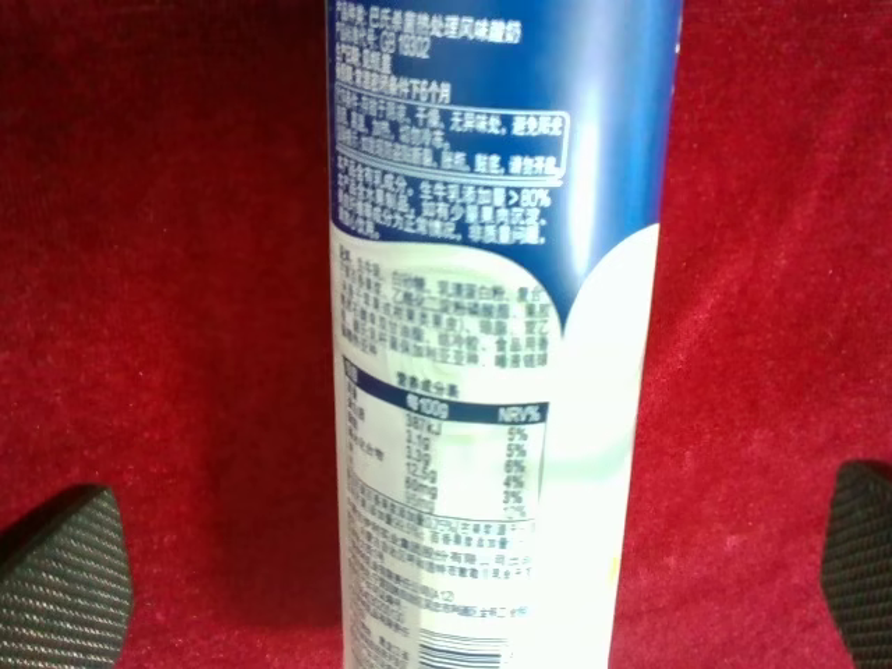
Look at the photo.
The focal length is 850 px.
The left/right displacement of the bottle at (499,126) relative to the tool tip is 0.1 inches right.
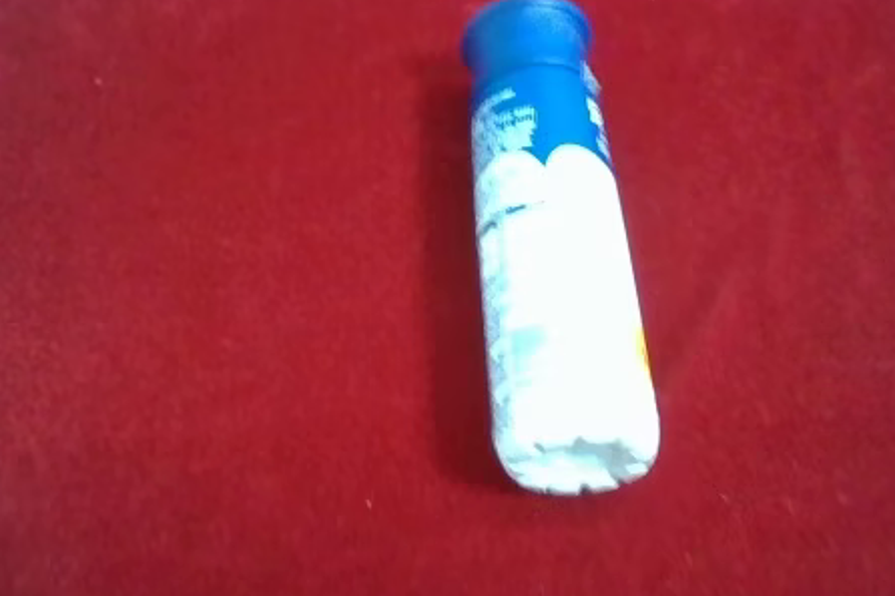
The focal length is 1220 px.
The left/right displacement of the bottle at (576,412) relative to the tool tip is 1.5 inches right.
